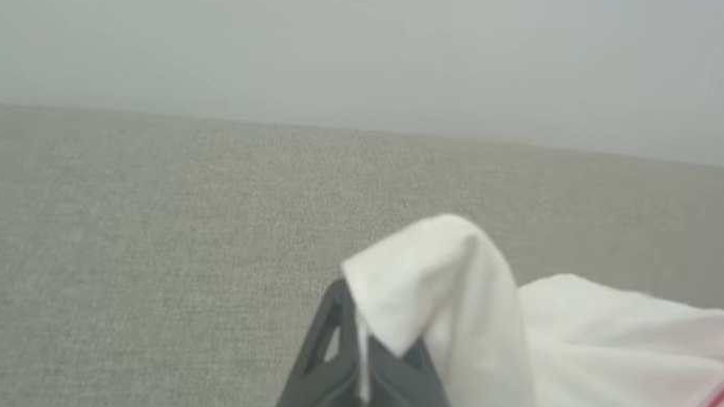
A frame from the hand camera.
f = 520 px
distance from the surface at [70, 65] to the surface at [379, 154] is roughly 34.0 cm
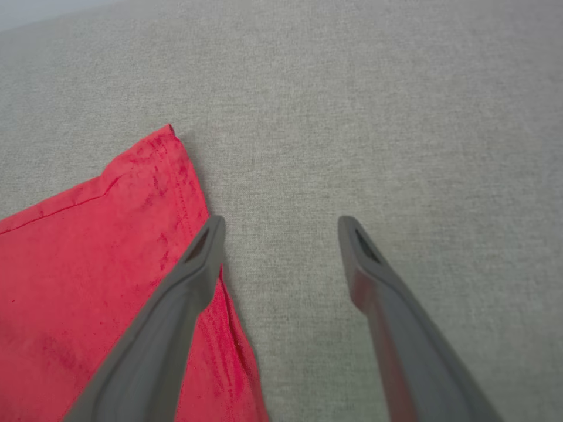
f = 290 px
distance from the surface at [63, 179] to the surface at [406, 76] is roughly 25.3 cm
